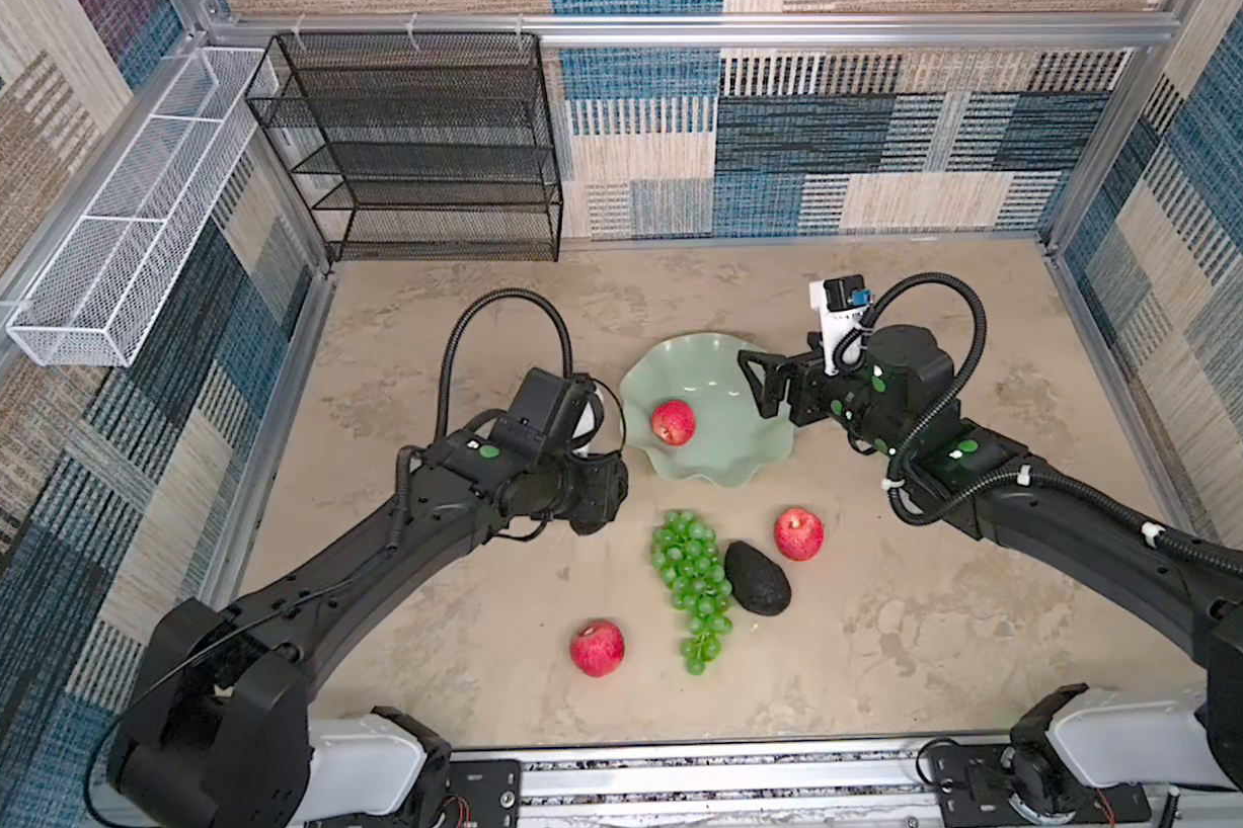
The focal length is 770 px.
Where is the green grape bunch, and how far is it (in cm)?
(689, 561), 86.8 cm
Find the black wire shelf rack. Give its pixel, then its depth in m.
(405, 147), 1.129 m
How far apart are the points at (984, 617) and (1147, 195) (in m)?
0.614
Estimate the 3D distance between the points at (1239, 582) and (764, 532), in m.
0.514
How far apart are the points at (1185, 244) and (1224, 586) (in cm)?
66.1
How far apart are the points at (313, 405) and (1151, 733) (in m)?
0.991
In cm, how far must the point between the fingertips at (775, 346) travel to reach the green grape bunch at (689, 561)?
26.3
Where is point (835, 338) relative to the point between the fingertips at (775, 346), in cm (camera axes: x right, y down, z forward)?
4.1, -1.2, -10.6
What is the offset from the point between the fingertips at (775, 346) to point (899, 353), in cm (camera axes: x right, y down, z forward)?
7.3, -0.1, -19.8
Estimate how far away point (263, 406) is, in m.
1.106
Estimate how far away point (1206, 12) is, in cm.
92.9
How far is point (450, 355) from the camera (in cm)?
72.0
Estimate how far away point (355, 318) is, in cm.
114.9
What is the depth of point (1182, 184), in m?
0.976
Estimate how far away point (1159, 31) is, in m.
0.956
